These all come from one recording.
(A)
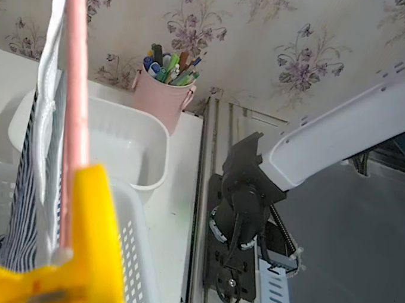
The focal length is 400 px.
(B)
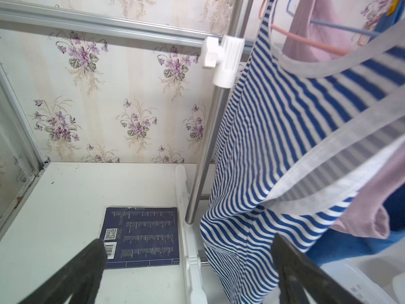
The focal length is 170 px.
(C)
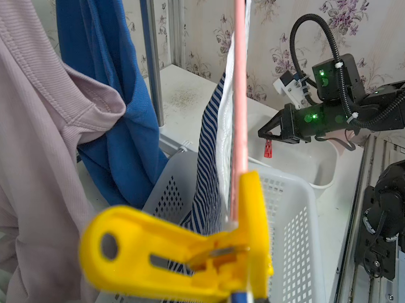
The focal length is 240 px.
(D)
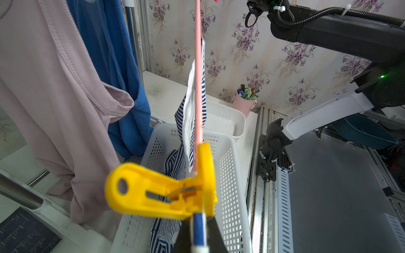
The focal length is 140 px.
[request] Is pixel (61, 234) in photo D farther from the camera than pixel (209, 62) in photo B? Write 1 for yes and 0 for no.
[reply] 1
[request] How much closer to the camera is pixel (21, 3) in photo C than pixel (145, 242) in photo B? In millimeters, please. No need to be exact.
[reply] 230 mm
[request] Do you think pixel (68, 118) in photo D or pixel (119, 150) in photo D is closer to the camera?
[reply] pixel (68, 118) in photo D
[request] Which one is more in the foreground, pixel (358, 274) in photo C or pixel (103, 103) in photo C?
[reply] pixel (103, 103) in photo C
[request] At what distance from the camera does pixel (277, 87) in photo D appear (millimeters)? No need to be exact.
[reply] 720 mm
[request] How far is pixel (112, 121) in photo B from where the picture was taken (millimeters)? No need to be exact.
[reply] 508 mm
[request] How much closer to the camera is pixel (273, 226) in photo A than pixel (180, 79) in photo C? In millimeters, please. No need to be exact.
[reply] 193 mm
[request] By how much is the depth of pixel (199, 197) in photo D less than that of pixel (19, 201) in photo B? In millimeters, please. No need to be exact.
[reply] 373 mm
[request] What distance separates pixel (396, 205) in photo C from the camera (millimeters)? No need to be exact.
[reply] 382 mm
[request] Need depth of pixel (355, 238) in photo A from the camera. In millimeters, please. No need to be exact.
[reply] 760 mm
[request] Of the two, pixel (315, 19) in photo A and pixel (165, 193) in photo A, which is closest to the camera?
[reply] pixel (165, 193) in photo A
